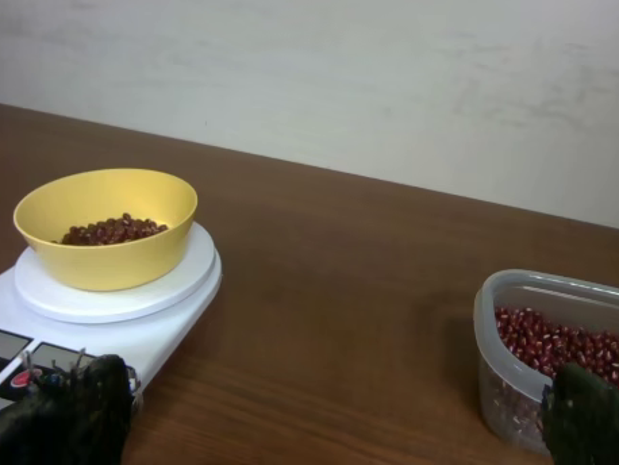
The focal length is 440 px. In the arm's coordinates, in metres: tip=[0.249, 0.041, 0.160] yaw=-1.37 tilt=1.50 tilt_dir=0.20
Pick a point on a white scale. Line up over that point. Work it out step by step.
White scale: at (25, 314)
Spot straight below the gripper: below the picture
Gap right in the picture: about -0.204 m
Gap up in the picture: about 0.161 m
Picture right, in the arm's axes = (cos(yaw), sin(yaw)) = (cos(-1.37), sin(-1.37)) = (0.199, -0.980)
Picture up, in the arm's axes = (-sin(yaw), cos(yaw)) = (0.980, 0.199)
Move = gap right * picture right + gap up * picture up = -0.204 * (0.199, -0.980) + 0.161 * (0.980, 0.199) = (0.117, 0.232) m
New position = tip + move = (0.249, 0.041) + (0.117, 0.232) = (0.366, 0.273) m
Length of the move = sqrt(0.117^2 + 0.232^2) = 0.260 m
Lined up before moving (within 0.02 m)? 0.260 >= 0.02, so no
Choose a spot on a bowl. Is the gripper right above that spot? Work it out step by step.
Bowl: at (91, 196)
Spot straight below the gripper: below the picture
Gap right in the picture: about -0.201 m
Gap up in the picture: about 0.256 m
Picture right, in the arm's axes = (cos(yaw), sin(yaw)) = (cos(-1.37), sin(-1.37)) = (0.199, -0.980)
Picture up, in the arm's axes = (-sin(yaw), cos(yaw)) = (0.980, 0.199)
Move = gap right * picture right + gap up * picture up = -0.201 * (0.199, -0.980) + 0.256 * (0.980, 0.199) = (0.211, 0.248) m
New position = tip + move = (0.249, 0.041) + (0.211, 0.248) = (0.460, 0.289) m
Length of the move = sqrt(0.211^2 + 0.248^2) = 0.326 m
Lined up (within 0.02 m)? 0.326 >= 0.02, so no
